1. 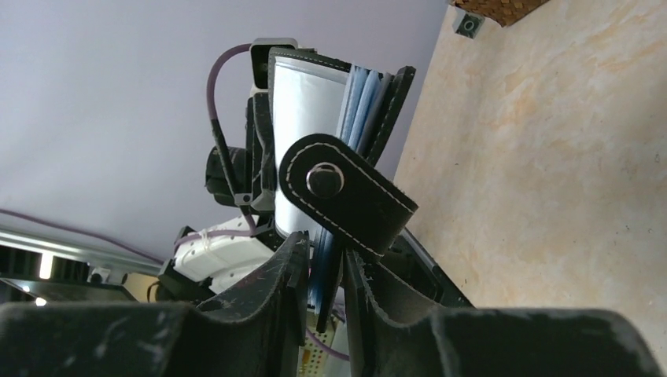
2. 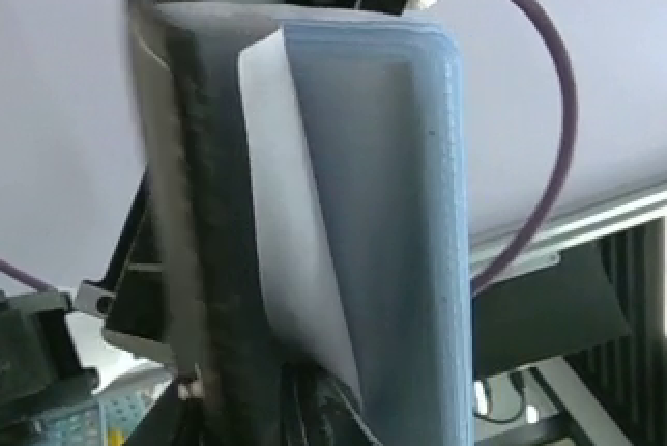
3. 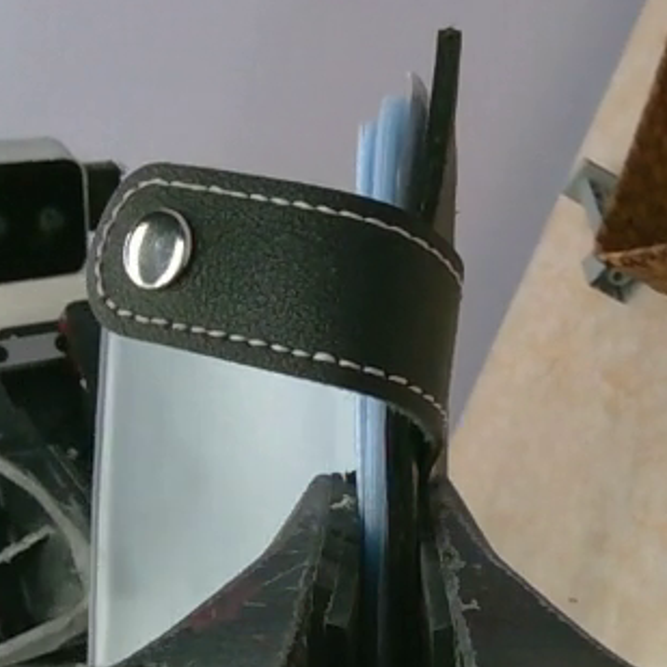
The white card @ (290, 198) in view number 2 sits 0.128 m from the camera.
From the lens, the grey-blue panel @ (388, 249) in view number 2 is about 0.135 m away.
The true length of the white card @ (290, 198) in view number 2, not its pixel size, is 0.046 m.
